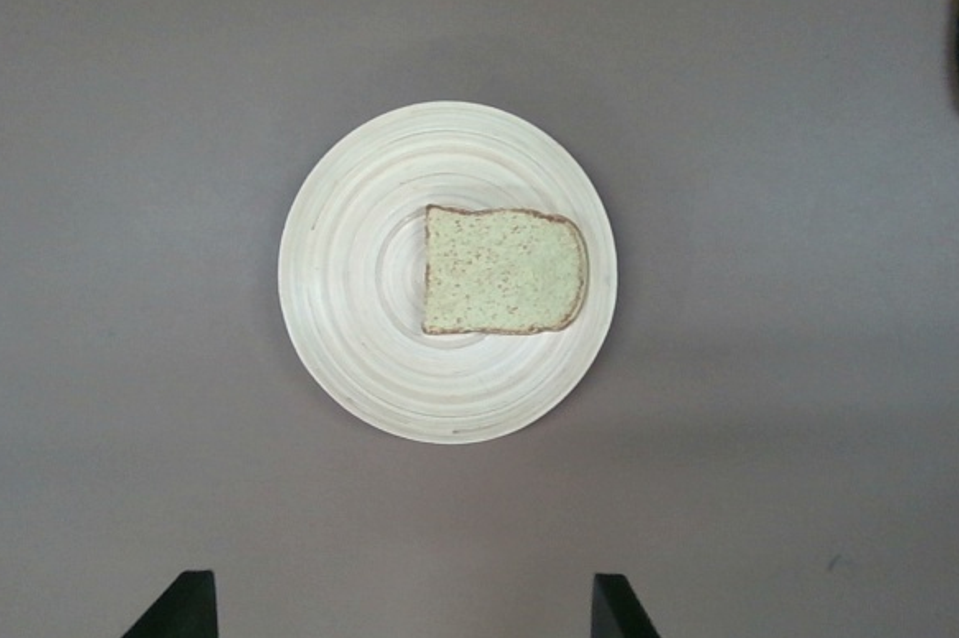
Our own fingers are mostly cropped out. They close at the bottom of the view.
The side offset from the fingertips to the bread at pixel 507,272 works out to 2.6 inches right.
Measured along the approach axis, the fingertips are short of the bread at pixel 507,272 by 16.4 inches.
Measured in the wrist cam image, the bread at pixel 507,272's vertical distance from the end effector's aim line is 4.5 inches up.
